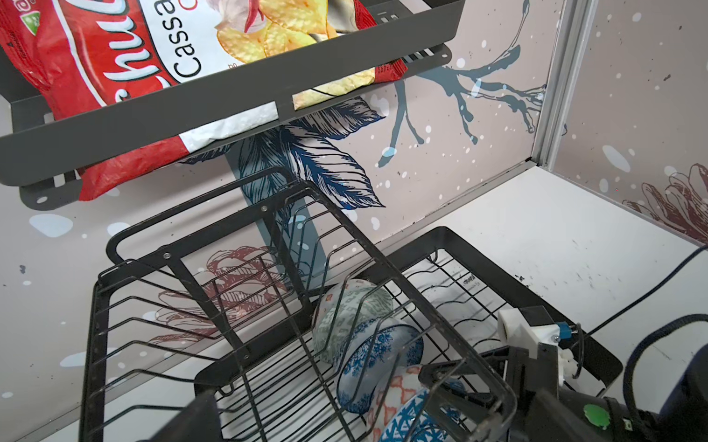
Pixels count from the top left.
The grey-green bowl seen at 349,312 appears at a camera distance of 383 mm.
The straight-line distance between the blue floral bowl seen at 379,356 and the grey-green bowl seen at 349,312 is 61 mm.
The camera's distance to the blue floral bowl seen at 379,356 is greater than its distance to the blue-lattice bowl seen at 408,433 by 74 mm.
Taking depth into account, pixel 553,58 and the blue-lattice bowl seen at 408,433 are 692 mm apart.
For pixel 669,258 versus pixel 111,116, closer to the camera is pixel 111,116.
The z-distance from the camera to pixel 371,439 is 292 mm.
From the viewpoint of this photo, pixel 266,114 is 272 mm away.
